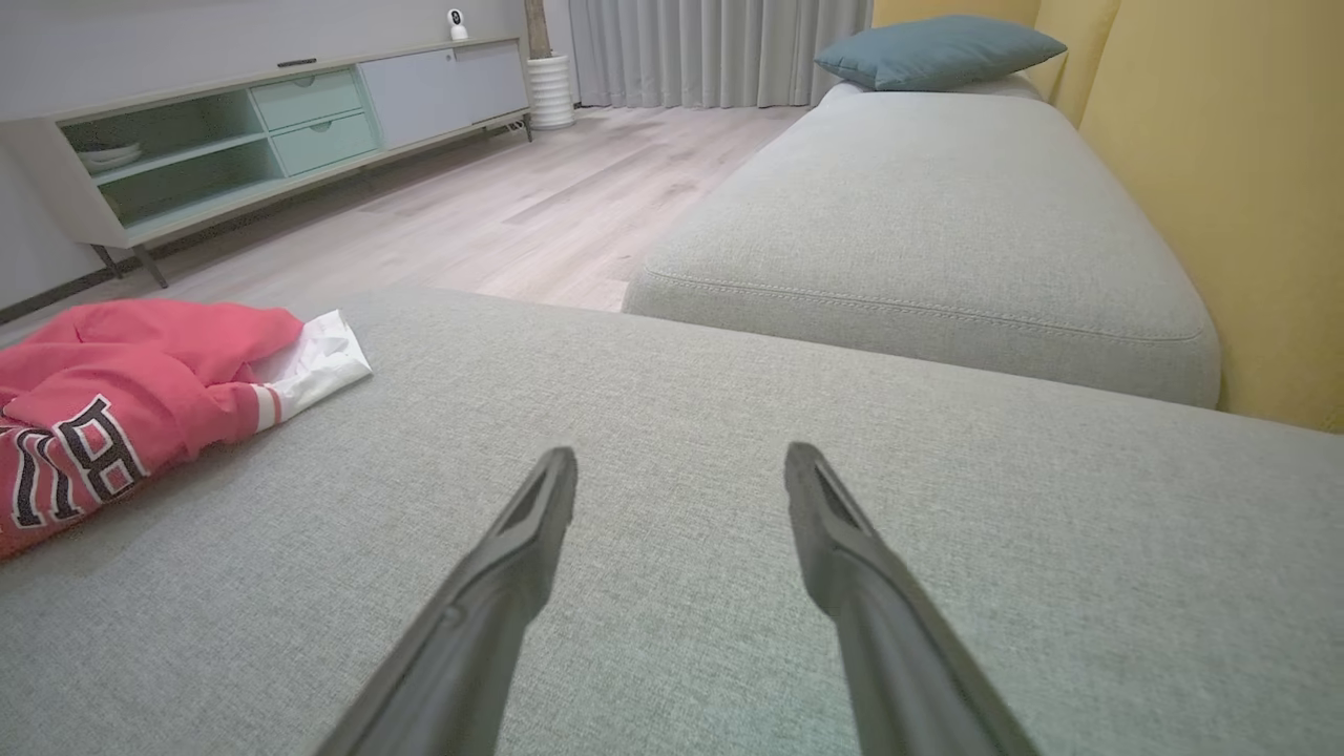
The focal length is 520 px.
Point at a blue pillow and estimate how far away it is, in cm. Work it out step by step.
Position in the image: (935, 49)
Edge pixels: (826, 70), (1054, 39)
Span in the image = sqrt((1054 - 826)**2 + (70 - 39)**2) = 230 px
Physical span ~ 55.4 cm
Distance = focal length * physical span / span in the image = 520 * 55.4 / 230 = 125.3 cm
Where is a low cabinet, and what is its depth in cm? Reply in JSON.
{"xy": [263, 127], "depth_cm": 168.9}
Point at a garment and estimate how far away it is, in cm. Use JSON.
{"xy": [116, 389], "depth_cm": 24.7}
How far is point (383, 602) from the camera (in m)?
0.20
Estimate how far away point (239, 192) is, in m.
1.73
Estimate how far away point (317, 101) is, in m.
1.83
